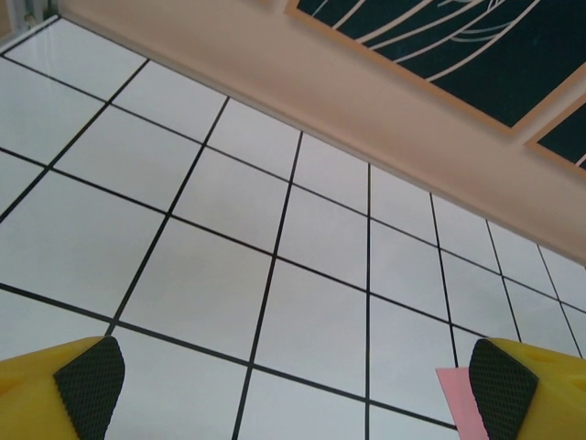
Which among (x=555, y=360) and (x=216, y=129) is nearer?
(x=555, y=360)

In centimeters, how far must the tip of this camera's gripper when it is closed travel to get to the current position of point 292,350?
20.3

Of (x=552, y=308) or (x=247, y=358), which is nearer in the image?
(x=247, y=358)

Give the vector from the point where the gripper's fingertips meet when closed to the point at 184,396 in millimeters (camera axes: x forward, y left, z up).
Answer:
(141, 71, -80)

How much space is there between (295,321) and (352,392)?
7.1 centimetres

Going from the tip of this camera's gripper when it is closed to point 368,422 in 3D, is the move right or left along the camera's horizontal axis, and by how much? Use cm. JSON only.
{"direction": "right", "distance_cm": 5.8}

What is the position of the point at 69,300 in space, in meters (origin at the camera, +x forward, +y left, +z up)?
(0.240, 0.148, -0.052)

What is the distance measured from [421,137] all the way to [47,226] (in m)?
0.436

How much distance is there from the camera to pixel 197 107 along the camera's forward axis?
406mm

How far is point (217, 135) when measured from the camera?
15.49 inches

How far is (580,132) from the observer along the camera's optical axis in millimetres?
450

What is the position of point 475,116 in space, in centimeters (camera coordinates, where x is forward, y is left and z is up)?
(45.6, -23.4, 13.3)

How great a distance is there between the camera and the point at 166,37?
436 millimetres

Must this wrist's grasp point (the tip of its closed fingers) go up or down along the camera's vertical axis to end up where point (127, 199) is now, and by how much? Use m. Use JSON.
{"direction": "up", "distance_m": 0.053}

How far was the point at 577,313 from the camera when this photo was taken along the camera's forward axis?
48.3 cm

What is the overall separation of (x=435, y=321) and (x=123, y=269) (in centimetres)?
29.7

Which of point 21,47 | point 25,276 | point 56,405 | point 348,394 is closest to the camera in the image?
point 56,405

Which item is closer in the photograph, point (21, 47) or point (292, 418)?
point (292, 418)

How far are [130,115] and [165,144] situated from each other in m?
0.047

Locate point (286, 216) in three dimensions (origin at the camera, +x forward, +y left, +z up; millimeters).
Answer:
(366, 5, 5)

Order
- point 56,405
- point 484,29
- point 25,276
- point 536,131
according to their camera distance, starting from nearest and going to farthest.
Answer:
1. point 56,405
2. point 25,276
3. point 484,29
4. point 536,131

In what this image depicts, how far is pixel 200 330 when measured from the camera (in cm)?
26.4

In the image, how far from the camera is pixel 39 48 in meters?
0.360

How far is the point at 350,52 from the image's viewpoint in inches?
16.62

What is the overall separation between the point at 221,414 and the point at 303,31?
392mm

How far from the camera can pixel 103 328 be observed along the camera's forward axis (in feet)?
0.783
